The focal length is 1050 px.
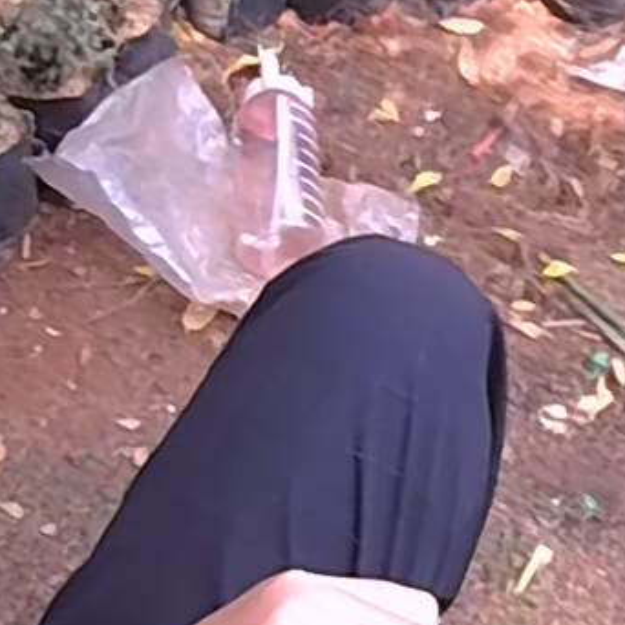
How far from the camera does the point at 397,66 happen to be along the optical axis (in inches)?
58.91

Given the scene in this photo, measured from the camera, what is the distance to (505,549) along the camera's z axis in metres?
0.987

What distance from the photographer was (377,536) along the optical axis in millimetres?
492

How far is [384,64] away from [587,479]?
67.7 cm

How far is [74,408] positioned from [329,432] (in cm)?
63.1

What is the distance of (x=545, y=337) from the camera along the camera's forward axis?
125.5 cm

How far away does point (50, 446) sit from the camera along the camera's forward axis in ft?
3.289

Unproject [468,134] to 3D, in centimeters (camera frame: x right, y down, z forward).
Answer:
(21.3, -24.1, 145.2)

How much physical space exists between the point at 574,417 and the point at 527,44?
2.002 feet

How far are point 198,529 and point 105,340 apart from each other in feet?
2.338

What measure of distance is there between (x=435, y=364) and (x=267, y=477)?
0.328 ft

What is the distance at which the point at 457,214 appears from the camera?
4.570 feet

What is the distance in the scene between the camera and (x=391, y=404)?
50.0 cm

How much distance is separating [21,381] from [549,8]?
3.026 ft

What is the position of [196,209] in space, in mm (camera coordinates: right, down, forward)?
(-141, -124, 1286)

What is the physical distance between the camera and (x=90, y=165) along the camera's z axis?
1.146 metres

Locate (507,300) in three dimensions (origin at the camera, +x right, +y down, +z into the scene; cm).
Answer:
(23.8, -1.3, 129.4)

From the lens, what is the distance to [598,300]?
1289mm
